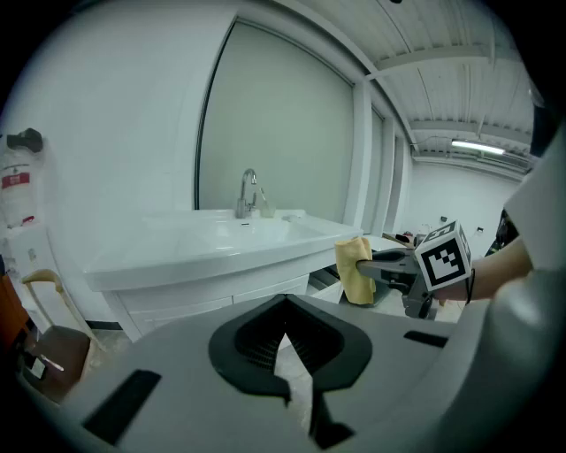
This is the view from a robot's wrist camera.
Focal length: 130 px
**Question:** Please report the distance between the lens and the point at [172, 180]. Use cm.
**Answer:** ~53.8 centimeters

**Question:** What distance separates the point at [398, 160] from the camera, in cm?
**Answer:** ~237.0 centimeters

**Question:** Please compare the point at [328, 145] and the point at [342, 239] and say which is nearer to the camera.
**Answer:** the point at [342, 239]

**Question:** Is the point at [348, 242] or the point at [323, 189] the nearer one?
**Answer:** the point at [348, 242]

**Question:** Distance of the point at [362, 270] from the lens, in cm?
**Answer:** ~23.5 centimeters

